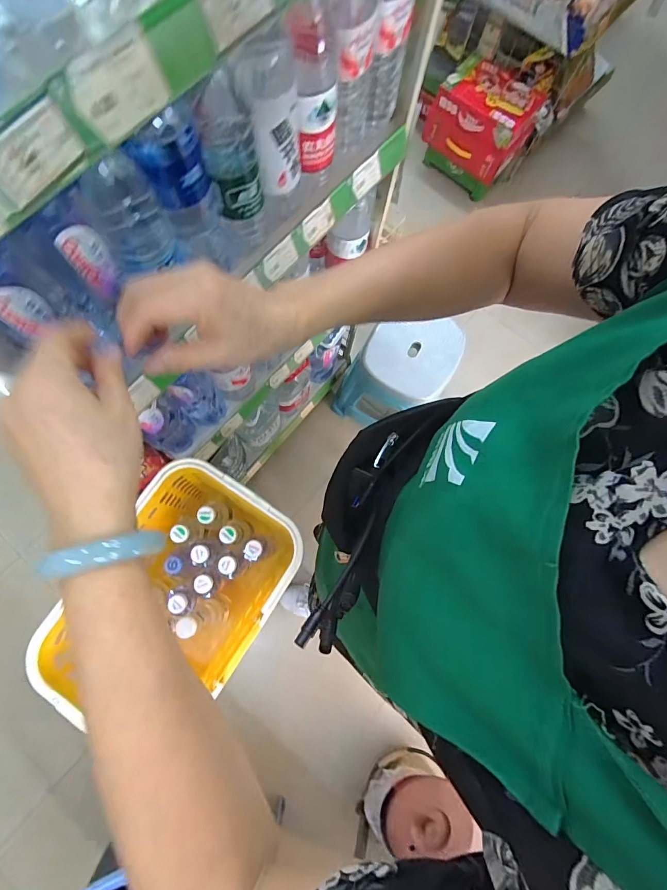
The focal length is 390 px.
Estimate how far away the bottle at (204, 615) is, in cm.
77.4
